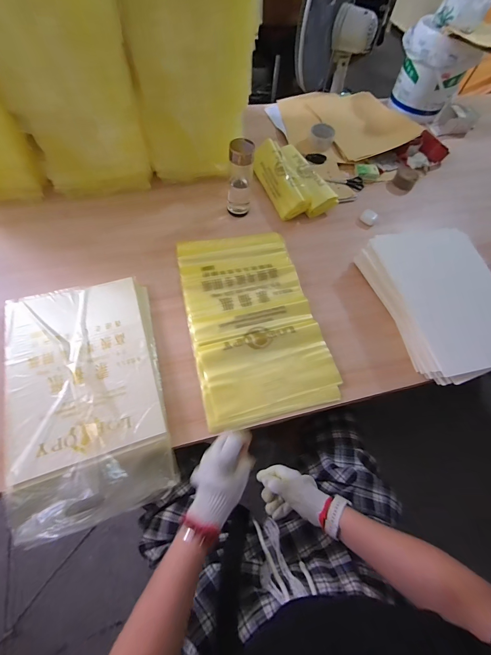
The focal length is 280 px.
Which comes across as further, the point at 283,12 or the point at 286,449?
the point at 283,12

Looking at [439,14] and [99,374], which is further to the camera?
[439,14]

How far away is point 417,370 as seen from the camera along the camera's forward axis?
2.053 feet

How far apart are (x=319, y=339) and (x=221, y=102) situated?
2.166 ft

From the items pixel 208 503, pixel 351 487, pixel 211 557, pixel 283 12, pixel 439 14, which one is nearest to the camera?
pixel 208 503

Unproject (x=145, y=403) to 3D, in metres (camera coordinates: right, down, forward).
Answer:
(-0.194, 0.147, 0.538)

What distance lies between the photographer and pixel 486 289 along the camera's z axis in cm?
67.2

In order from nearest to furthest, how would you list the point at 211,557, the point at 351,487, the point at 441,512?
the point at 211,557 → the point at 351,487 → the point at 441,512

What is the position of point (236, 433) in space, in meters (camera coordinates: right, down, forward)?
(-0.014, 0.168, 0.438)

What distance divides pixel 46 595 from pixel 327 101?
2136 millimetres

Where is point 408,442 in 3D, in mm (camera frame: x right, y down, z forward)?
(825, 579, 1397)

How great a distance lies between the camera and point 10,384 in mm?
529

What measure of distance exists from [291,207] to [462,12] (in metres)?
0.910

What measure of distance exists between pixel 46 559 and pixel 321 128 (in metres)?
1.888

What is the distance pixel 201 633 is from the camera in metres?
0.374

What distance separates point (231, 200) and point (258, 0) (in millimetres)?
390

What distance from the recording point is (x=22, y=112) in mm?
630

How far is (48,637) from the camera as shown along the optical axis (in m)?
0.967

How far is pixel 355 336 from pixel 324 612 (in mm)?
496

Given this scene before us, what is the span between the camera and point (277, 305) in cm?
67.7

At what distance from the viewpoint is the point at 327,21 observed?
1.037 m

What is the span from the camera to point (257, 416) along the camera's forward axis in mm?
551

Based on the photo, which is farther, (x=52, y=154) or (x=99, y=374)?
(x=52, y=154)
